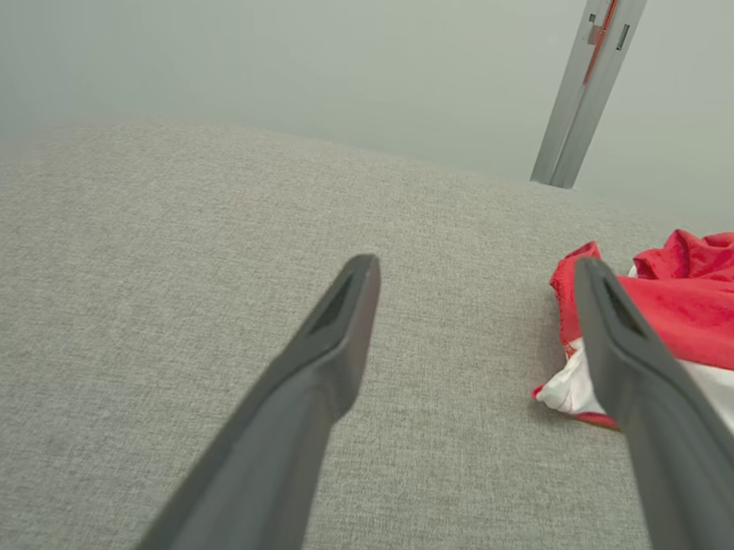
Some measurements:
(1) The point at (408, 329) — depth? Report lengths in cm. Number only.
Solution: 26.6
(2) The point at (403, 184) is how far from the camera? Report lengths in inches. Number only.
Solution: 16.0
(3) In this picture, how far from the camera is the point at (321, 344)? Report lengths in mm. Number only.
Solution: 84
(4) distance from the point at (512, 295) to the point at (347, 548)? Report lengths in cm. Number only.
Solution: 17.0
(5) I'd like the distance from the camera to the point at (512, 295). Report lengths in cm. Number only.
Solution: 29.5
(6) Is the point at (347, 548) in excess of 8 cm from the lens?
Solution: Yes
